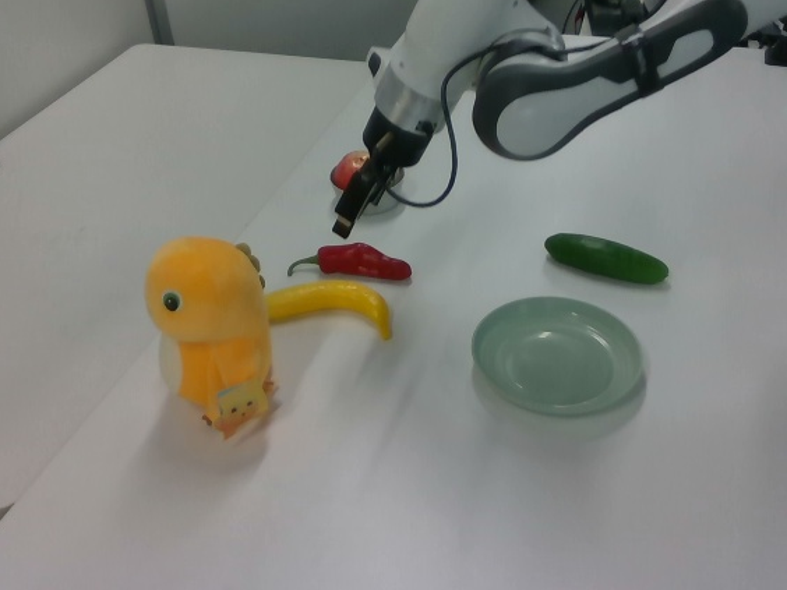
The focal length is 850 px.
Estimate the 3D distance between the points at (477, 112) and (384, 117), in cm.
14.3
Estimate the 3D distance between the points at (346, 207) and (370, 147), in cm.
7.4
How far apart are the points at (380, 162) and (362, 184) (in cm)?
3.5
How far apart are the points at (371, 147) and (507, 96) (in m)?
0.20
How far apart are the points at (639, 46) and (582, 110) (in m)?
0.08
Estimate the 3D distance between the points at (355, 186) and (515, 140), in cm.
21.1
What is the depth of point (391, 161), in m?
0.96
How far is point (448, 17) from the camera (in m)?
0.84
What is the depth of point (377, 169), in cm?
97.4
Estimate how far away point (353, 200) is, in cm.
96.7
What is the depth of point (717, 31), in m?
0.77
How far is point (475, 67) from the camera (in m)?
0.90
